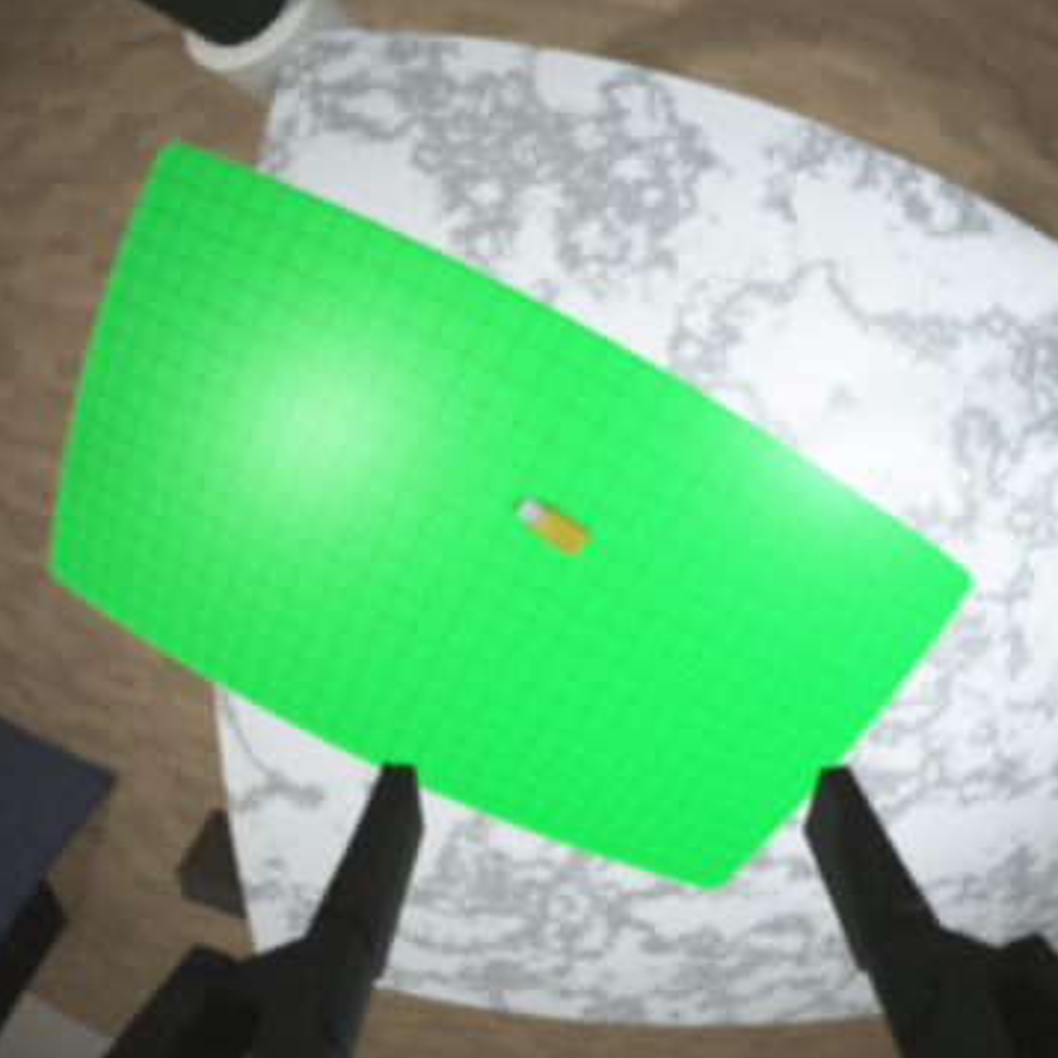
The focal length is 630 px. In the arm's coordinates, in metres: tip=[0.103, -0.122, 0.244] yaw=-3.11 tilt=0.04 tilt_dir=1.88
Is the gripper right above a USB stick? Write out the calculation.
USB stick: pixel (552, 526)
Going straight down, the gripper lands at: (590, 487)
Gap right in the image ≈ -0.021 m
Gap up in the image ≈ -0.021 m
Image right, in the arm's axes = (cos(yaw), sin(yaw)) = (cos(-3.11), sin(-3.11)) = (-1.000, -0.032)
Image up, in the arm's axes = (-sin(yaw), cos(yaw)) = (0.032, -1.000)
Move = gap right × image right + gap up × image up = -0.021 × (-1.000, -0.032) + (-0.021) × (0.032, -1.000) = (0.020, 0.022) m
Goal = tip + move = (0.103, -0.122) + (0.020, 0.022) = (0.123, -0.100) m
Length of the move = √(0.020² + 0.022²) = 0.030 m
Lined up (within 0.02 m)? 0.030 ≥ 0.02, so no
